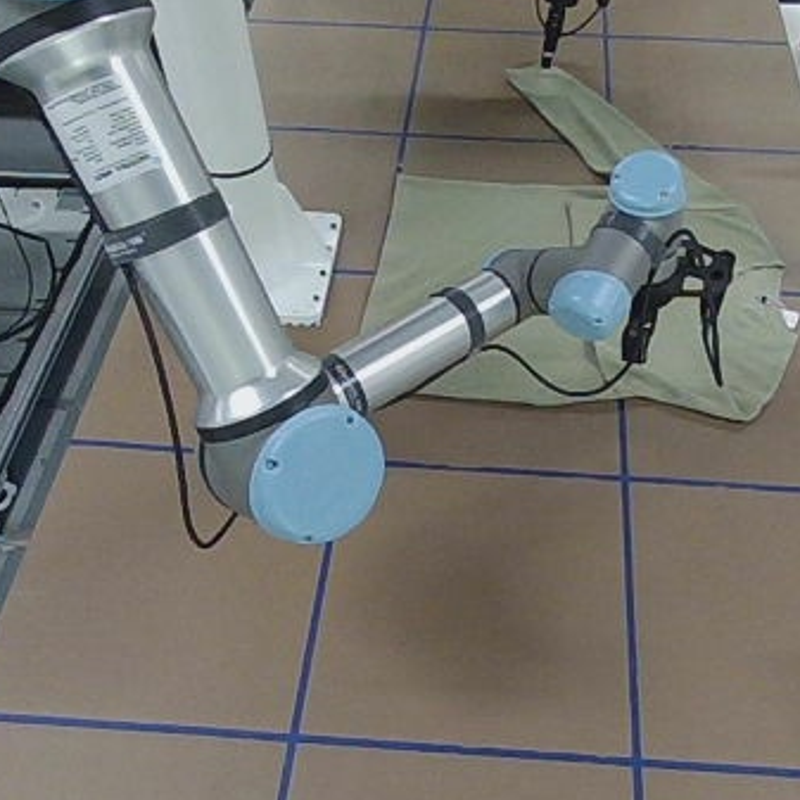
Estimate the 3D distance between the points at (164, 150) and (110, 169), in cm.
3.9
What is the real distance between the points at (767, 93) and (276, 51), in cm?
103.4
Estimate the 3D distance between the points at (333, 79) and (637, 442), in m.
1.082
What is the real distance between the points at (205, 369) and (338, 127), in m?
1.213
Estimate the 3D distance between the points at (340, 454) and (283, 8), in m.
1.695
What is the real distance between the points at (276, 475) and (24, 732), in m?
0.585
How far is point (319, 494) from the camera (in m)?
0.703
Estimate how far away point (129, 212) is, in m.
0.619
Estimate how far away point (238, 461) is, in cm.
69.4
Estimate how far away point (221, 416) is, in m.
0.682
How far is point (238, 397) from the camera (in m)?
0.679
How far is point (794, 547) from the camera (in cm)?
117.2
